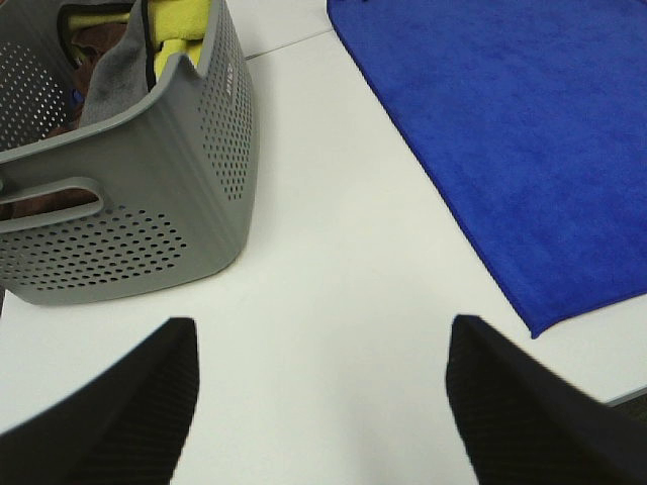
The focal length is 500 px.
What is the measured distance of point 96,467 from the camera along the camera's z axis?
0.224 feet

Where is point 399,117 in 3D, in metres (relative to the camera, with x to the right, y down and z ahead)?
(0.086, -0.114, 0.552)

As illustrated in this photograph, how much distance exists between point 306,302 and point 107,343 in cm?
18.2

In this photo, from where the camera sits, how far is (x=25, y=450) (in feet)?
0.218

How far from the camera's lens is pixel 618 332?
1.176ft

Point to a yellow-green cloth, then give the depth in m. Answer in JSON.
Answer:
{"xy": [182, 30], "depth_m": 0.503}

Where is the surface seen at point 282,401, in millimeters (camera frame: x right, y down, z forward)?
(-29, 136, 377)

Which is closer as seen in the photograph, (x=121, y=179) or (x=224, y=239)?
(x=121, y=179)

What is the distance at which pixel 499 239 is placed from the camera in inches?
16.80

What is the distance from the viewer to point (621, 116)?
0.486m

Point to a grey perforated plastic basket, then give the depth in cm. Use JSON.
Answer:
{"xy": [132, 201], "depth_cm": 36.5}

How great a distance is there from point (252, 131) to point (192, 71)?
0.559 feet

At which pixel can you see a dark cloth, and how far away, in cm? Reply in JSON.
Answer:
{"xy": [111, 71], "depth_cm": 48.6}

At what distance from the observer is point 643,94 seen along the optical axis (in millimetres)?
498

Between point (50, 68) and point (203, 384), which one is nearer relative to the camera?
point (203, 384)

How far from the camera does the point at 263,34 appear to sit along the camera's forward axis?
738 millimetres

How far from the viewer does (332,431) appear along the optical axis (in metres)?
0.355

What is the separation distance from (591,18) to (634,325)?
1.319 ft

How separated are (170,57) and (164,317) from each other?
22.7 cm
